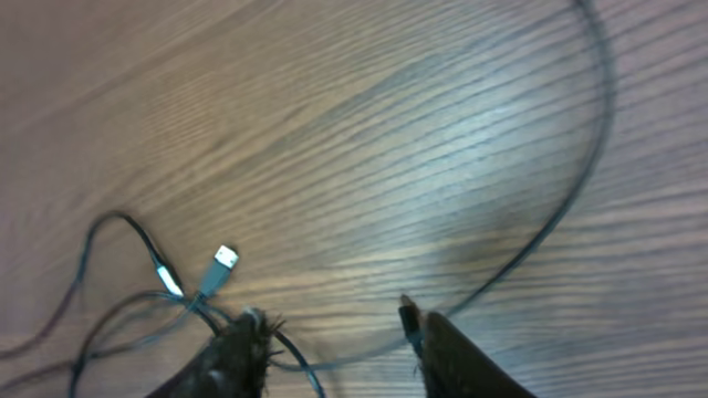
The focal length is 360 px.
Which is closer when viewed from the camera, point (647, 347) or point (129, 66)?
point (647, 347)

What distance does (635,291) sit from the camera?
0.656 feet

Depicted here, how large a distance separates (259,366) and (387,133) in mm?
190

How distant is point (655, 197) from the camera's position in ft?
0.643

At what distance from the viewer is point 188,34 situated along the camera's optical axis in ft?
1.002

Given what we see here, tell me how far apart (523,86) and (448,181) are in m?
0.073

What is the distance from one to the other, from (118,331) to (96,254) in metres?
0.077

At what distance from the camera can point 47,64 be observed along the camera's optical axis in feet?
1.212

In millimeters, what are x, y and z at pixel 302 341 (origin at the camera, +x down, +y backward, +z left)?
(109, -272, 37)

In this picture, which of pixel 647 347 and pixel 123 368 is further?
pixel 123 368

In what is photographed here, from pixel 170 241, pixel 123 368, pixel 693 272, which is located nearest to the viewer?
pixel 693 272

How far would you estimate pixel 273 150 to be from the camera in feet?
0.912

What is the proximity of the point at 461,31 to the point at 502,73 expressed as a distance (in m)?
0.038

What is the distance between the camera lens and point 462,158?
0.756 feet

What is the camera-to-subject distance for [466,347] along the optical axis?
0.072m

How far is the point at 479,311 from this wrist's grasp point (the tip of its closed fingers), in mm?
162

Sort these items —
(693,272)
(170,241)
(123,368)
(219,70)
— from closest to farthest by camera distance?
(693,272) → (219,70) → (170,241) → (123,368)

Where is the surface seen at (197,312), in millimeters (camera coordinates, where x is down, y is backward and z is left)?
(99, -306, 131)

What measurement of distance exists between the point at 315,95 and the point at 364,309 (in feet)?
0.521

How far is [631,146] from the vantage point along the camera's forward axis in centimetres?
19.9

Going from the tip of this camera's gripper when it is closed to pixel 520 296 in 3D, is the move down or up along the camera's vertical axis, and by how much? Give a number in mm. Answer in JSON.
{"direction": "down", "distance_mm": 27}

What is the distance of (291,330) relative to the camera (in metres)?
0.275

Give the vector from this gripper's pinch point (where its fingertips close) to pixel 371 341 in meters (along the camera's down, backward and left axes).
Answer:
(0.067, -0.159, -0.015)

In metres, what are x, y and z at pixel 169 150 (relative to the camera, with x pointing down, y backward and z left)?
(-0.041, -0.314, 0.159)

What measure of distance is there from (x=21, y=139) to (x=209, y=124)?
0.833 ft

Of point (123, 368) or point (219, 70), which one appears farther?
point (123, 368)

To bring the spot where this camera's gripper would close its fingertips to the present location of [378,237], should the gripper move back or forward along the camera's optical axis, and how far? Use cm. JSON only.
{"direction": "forward", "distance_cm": 15.6}
